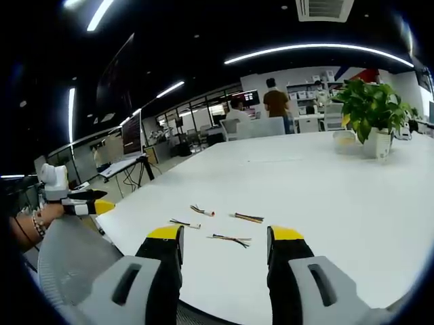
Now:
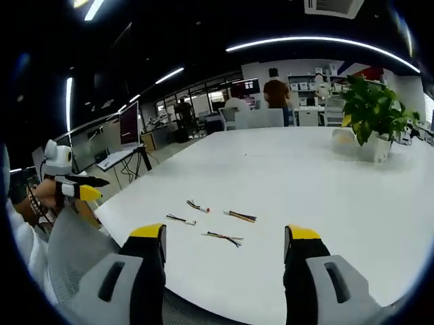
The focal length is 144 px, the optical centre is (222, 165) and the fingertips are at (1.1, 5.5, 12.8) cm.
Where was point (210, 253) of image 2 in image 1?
[216, 255]
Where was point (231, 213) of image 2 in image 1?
[237, 215]
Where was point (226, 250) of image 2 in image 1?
[232, 252]
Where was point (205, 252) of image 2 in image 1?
[211, 254]
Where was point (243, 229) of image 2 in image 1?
[250, 230]
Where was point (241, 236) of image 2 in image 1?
[248, 237]
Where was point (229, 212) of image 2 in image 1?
[235, 214]
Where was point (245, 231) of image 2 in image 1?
[252, 232]
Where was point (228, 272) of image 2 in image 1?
[236, 274]
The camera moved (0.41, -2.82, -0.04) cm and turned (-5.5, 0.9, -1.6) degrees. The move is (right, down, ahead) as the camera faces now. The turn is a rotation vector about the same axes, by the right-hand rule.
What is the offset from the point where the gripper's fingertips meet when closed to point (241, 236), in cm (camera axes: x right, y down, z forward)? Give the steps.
Same point in image 1: (248, 237)
Lens distortion: small
With the camera's turn undone = (248, 237) rotated by (5.5, -0.9, 1.6) degrees = (243, 221)
Disparity in y = 221 - 236 = -15 px
Pixels from centre = 221 - 165 = 56 px
Depth = (focal length × move down - pixels from centre × move ahead) / disparity = (144 × (-2.82) - 56 × (-0.04)) / (-15) = (-406.08 - (-2.24)) / (-15) = -403.84 / (-15) = 26.9 cm
Right of the camera ≈ 3.9 cm
Down from the camera ≈ 14.8 cm
From the fingertips = (right, down, depth) - fingertips = (3.9, 14.8, 26.9) - (1.1, 5.5, 12.8) = (2.8, 9.3, 14.1) cm
If I closed now, would that point be between the fingertips? no
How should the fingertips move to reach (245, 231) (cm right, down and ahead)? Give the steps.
Same point in image 1: (252, 232)
Lens distortion: small
With the camera's turn undone = (252, 232) rotated by (5.5, -0.9, 1.6) degrees = (247, 216)
Disparity in y = 216 - 231 = -15 px
Pixels from centre = 216 - 165 = 51 px
Depth = (focal length × move down - pixels from centre × move ahead) / disparity = (144 × (-2.82) - 51 × (-0.04)) / (-15) = (-406.08 - (-2.04)) / (-15) = -404.04 / (-15) = 26.9 cm
Right of the camera ≈ 4.7 cm
Down from the camera ≈ 13.7 cm
From the fingertips = (right, down, depth) - fingertips = (4.7, 13.7, 26.9) - (1.1, 5.5, 12.8) = (3.6, 8.2, 14.1) cm
If I closed now, would that point be between the fingertips? no
